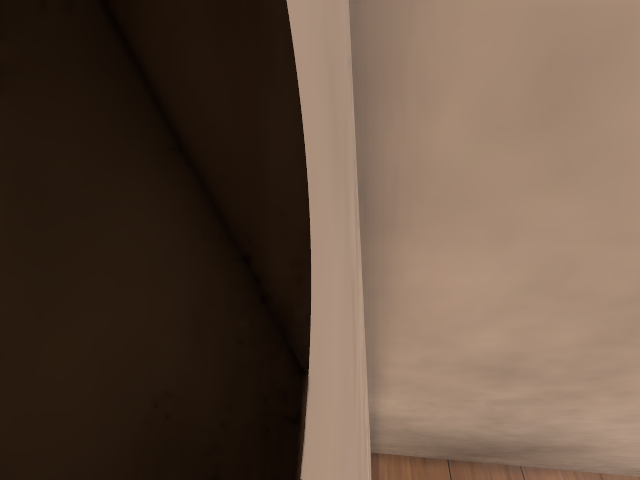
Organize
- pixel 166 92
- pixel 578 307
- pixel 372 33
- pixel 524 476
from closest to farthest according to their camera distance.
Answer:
pixel 372 33, pixel 166 92, pixel 578 307, pixel 524 476

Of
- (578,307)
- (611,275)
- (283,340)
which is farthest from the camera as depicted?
(283,340)

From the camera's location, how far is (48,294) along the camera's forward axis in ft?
0.307

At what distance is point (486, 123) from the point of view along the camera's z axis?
140mm

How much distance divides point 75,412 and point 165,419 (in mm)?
54

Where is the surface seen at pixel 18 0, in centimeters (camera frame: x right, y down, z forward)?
(-9.3, -7.4, 8.7)

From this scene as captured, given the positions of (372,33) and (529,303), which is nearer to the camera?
(372,33)

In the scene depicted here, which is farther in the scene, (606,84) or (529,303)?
(529,303)

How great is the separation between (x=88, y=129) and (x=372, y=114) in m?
0.121

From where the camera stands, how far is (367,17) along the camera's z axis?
113mm

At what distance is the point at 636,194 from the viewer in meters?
0.162

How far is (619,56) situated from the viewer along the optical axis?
0.115 m

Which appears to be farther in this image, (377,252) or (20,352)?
(377,252)

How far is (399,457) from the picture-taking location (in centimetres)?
122.1

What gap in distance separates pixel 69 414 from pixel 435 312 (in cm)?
27.3

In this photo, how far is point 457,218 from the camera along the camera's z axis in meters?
0.187

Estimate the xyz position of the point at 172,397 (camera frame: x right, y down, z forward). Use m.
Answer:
(-0.079, 0.084, 0.151)

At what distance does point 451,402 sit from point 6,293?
0.624 m

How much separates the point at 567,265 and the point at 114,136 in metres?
0.295

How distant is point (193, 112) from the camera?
0.486 ft

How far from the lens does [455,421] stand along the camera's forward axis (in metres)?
0.641

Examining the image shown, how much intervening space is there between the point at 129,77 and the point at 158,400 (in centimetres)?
15.4

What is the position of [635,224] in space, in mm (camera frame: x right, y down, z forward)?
(199, -10, 178)
